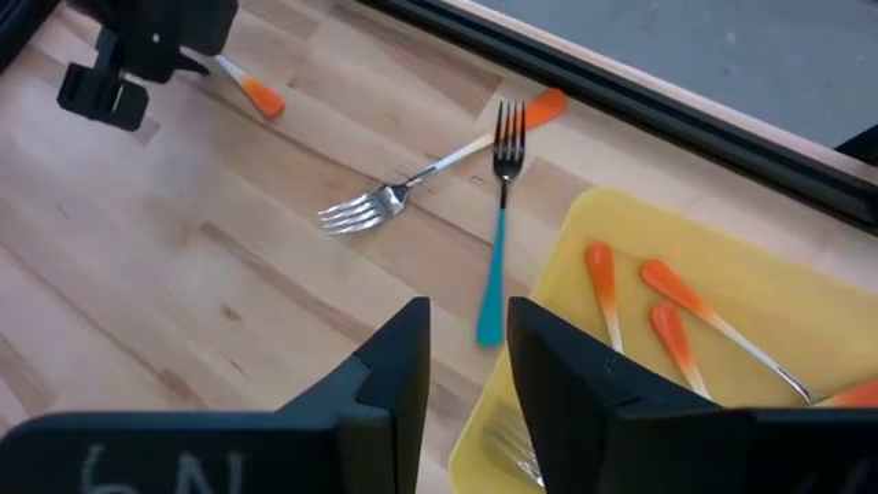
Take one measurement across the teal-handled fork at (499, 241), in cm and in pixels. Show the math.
Actual span ≈ 18.3 cm
Edge pixels: (490, 347), (513, 102)
Span in the image = sqrt((513 - 490)^2 + (347 - 102)^2) = 246 px
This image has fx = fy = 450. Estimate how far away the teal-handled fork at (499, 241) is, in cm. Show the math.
Depth = focal length * actual span / span in the image = 450 * 18.3 / 246 = 33.5 cm
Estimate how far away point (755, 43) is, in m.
1.185
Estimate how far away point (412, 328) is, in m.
0.085
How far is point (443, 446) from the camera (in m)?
0.295
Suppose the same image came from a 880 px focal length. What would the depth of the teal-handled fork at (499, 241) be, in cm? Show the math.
Depth = focal length * actual span / span in the image = 880 * 18.3 / 246 = 65.5 cm
